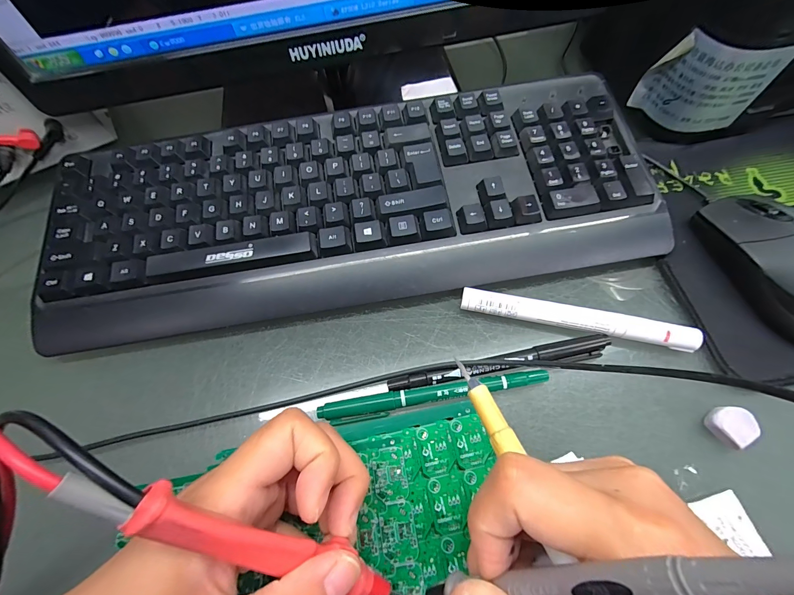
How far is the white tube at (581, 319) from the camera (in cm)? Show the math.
Opposite edges: (462, 296), (702, 341)
True size across the view: about 15.9 cm
Size in pixels = sqrt((702 - 462)^2 + (341 - 296)^2) = 244 px
Focal length: about 340 px
Depth = focal length * true size / size in pixels = 340 * 15.9 / 244 = 22.2 cm
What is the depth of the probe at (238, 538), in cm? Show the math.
Opposite edges: (52, 491), (391, 586)
True size across the view: about 12.0 cm
Size in pixels = sqrt((391 - 52)^2 + (586 - 491)^2) = 352 px
Depth = focal length * true size / size in pixels = 340 * 12.0 / 352 = 11.6 cm
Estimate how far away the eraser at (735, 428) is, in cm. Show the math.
Opposite edges: (705, 427), (760, 427)
True size across the view: about 3.1 cm
Size in pixels = 760 - 705 = 55 px
Depth = focal length * true size / size in pixels = 340 * 3.1 / 55 = 19.2 cm
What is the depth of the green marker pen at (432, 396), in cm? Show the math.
Opposite edges: (316, 414), (548, 374)
True size across the view: about 14.5 cm
Size in pixels = sqrt((548 - 316)^2 + (414 - 374)^2) = 235 px
Depth = focal length * true size / size in pixels = 340 * 14.5 / 235 = 21.0 cm
